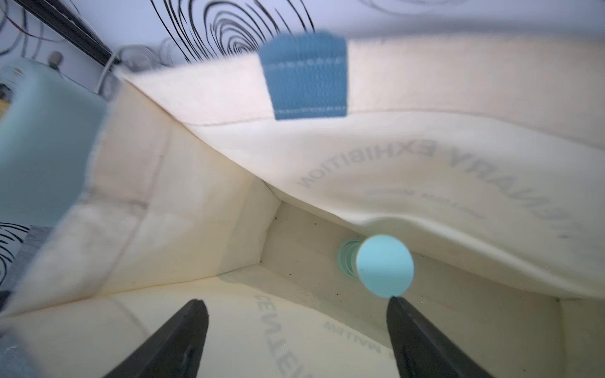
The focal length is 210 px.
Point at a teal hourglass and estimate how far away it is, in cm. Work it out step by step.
Position in the image: (384, 269)
Edges: (363, 284), (394, 237)
Size in the image = √((394 - 363)² + (284 - 237)²) = 56 px
Real size ≈ 4.3 cm
Distance from the camera = focal length · real size / size in the image = 210 · 4.3 / 56 = 16.1 cm
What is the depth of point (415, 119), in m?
0.094
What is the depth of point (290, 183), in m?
0.164
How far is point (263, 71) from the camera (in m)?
0.089
